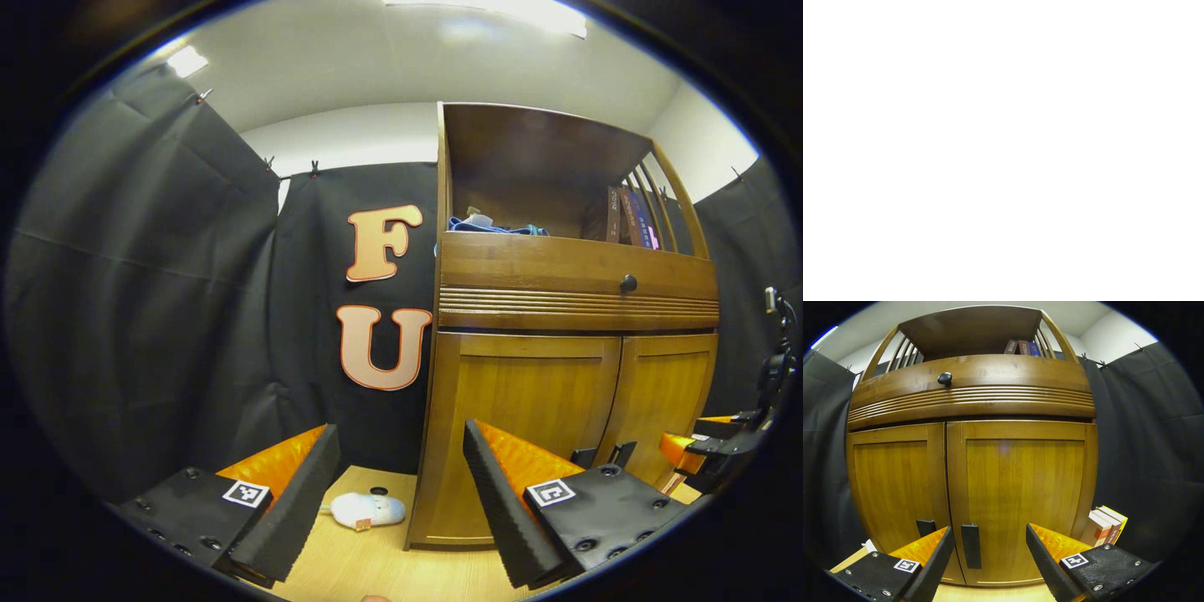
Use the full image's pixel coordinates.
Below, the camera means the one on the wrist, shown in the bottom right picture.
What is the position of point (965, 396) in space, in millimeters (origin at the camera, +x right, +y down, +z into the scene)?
(-58, -100, 217)

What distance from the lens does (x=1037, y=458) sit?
9.16 inches

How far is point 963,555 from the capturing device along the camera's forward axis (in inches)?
8.98

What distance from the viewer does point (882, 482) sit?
213 mm

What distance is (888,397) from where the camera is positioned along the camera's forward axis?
0.205 m

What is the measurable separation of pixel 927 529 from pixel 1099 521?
49.5 centimetres

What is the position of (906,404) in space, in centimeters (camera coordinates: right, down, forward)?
(-16.6, -9.6, 20.8)

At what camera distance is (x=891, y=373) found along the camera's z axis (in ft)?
0.680

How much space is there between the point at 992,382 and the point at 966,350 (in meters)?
0.621

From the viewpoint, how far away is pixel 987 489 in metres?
0.230

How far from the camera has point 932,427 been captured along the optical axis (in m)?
0.217

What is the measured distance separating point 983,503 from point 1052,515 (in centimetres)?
12.7

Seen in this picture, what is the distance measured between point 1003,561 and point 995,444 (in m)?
0.280

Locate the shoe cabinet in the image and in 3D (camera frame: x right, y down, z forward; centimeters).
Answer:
(970, 471), at (-5.0, 3.5, 22.7)

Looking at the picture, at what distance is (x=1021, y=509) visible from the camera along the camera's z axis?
0.235 m
